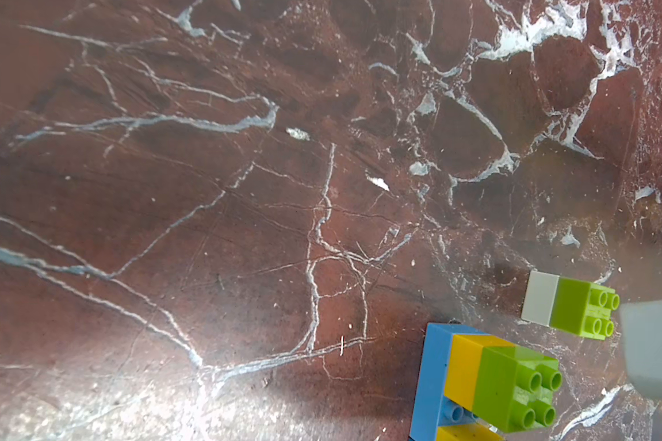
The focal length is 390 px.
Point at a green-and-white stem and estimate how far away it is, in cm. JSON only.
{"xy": [566, 302], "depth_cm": 24.2}
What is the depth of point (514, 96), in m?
0.238
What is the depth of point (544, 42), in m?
0.246
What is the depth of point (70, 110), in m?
0.130
